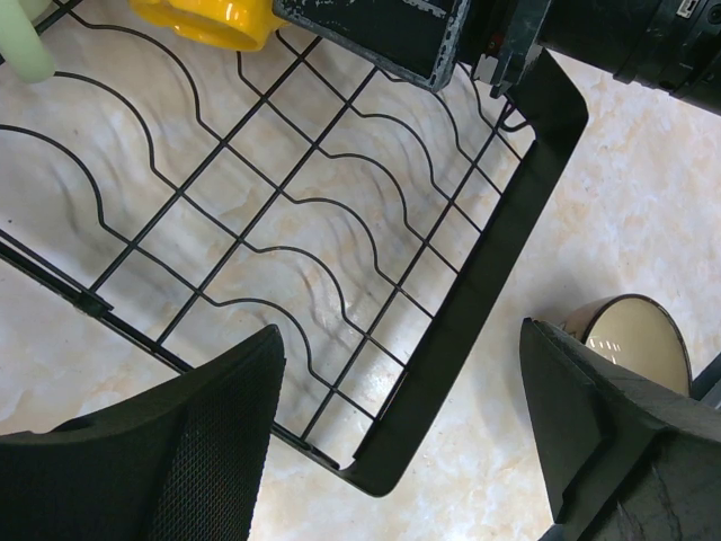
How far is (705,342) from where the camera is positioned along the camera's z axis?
1.530 ft

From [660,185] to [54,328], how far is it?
0.507 m

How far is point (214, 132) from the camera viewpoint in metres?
0.286

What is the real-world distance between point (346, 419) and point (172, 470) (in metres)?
0.231

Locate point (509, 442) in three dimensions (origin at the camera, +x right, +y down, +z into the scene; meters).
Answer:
(0.111, 0.128, 0.352)

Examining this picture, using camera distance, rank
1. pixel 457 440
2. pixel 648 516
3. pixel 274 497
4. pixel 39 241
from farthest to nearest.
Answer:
pixel 457 440 → pixel 274 497 → pixel 39 241 → pixel 648 516

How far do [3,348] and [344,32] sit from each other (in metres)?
0.208

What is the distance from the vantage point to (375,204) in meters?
0.324

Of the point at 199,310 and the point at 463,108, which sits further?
the point at 463,108

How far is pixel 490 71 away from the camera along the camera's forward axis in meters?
0.172

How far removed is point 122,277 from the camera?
26.0 cm

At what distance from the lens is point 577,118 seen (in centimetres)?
32.4

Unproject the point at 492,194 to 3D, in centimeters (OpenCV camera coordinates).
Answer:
(10.1, -5.8, 36.1)

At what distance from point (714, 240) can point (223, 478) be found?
572 millimetres

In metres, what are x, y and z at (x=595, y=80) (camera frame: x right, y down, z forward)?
(0.218, -0.177, 0.430)

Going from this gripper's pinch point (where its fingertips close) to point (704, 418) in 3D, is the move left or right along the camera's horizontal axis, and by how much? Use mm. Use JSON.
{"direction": "right", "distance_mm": 39}

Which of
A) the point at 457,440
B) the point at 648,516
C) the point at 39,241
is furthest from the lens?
the point at 457,440

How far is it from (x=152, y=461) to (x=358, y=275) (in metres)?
0.245

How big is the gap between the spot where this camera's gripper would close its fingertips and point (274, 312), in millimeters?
156

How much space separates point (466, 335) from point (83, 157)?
0.727 ft

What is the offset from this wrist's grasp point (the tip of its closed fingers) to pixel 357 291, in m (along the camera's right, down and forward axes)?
(-0.016, -0.006, 0.165)

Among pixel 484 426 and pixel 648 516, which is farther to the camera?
pixel 484 426

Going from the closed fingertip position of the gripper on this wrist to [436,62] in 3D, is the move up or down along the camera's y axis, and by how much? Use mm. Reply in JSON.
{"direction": "up", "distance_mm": 91}

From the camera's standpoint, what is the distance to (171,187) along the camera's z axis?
0.885 feet

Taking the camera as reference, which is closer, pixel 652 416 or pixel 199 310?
pixel 652 416

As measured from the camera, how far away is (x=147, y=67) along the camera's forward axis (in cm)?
27.4

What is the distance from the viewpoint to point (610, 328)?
346 mm
